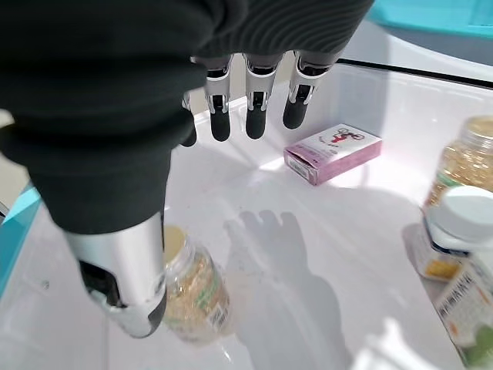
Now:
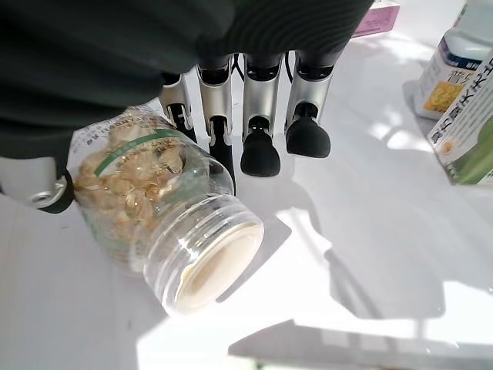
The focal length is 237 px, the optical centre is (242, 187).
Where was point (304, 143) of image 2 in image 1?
moved
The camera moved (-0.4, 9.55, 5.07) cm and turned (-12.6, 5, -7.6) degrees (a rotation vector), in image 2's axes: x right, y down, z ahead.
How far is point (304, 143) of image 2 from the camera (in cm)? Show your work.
Same point in image 1: it moved, so can't triangulate
Depth by eye ~ 10.0 cm
